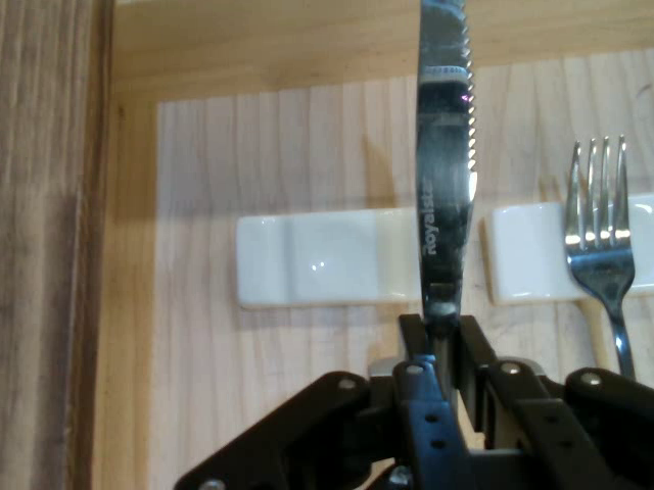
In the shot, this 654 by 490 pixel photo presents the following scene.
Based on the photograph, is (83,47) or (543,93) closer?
(83,47)

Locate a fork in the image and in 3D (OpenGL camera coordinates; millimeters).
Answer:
[600,240], at (115, 2, -264)

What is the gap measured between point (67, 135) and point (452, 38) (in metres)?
0.141

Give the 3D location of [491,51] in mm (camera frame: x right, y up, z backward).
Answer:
(79, 93, -301)

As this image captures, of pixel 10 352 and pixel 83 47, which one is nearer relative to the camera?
pixel 10 352

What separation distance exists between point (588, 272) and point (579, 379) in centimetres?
14.1

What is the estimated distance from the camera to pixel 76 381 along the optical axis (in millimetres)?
206

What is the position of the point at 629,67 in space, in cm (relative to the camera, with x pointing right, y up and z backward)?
(14.4, 8.5, -29.8)

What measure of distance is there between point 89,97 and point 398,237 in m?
0.142

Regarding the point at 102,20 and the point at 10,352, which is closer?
the point at 10,352

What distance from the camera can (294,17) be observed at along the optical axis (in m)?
0.280

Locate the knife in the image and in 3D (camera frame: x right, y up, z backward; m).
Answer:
(447, 163), at (0.032, 0.021, -0.163)

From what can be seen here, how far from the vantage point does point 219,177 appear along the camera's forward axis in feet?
1.075

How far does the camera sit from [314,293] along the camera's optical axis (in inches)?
11.46

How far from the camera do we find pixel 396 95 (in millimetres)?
317

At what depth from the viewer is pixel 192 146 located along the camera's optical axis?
334 mm

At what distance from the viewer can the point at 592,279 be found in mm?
264

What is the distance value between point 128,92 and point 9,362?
0.577ft

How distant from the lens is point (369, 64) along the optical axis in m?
0.310
